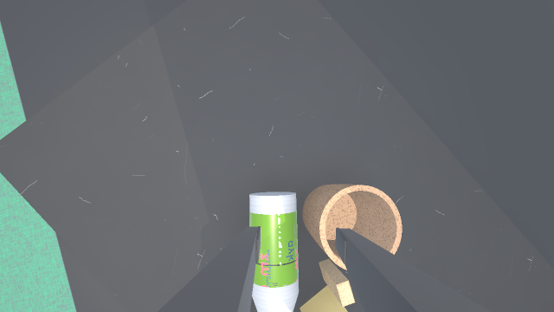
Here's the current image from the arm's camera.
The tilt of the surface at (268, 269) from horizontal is 18°.
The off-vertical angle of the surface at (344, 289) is 89°.
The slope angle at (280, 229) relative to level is 9°.
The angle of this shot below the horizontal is 83°.
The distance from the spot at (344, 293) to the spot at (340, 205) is 0.08 m.
